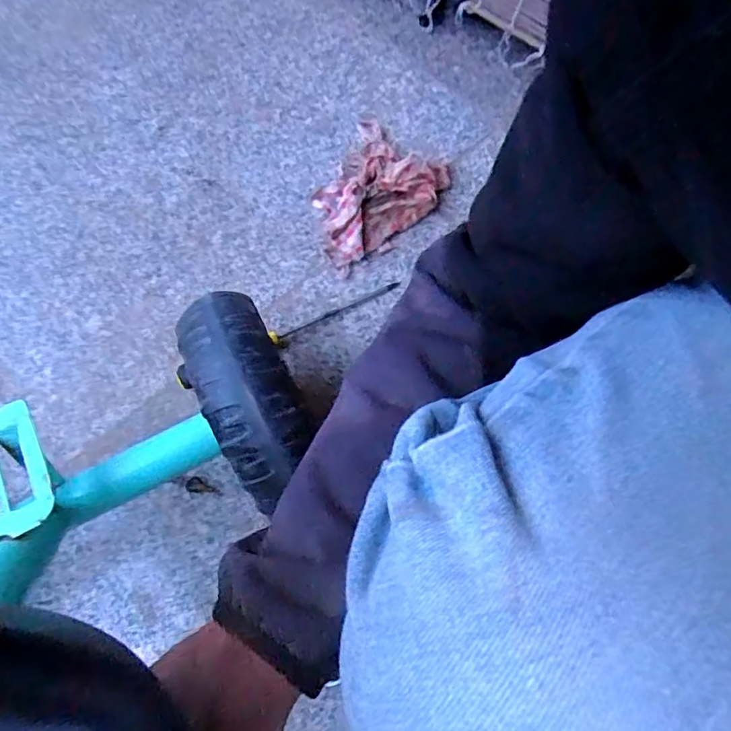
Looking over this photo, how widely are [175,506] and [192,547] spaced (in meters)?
0.04

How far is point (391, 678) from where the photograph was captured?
11.8 centimetres

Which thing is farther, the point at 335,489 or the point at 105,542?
the point at 105,542

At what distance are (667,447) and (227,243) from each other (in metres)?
0.56

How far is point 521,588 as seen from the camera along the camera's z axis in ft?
0.35

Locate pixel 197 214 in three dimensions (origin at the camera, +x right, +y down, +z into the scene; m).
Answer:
(-0.199, -0.179, 0.629)

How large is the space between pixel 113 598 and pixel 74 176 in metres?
0.49

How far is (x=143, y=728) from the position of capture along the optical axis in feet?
0.74

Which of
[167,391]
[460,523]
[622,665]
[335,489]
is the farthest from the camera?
[167,391]

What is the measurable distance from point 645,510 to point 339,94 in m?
0.69

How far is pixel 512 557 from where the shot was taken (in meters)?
0.11

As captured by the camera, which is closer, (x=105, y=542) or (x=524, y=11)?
(x=105, y=542)

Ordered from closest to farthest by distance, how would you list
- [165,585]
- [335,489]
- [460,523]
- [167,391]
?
[460,523], [335,489], [165,585], [167,391]

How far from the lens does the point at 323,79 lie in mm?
698

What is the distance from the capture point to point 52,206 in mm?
633

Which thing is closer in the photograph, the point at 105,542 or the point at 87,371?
the point at 105,542

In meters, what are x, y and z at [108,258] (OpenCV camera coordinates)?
(-0.294, -0.122, 0.609)

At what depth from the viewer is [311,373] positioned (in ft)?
1.82

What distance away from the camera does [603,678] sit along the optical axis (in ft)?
0.32

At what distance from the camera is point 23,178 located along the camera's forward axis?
0.65 metres

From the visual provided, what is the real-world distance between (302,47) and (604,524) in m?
0.77

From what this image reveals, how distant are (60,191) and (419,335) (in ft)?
1.84

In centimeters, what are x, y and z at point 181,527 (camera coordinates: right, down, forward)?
(-17.5, 15.4, 50.6)
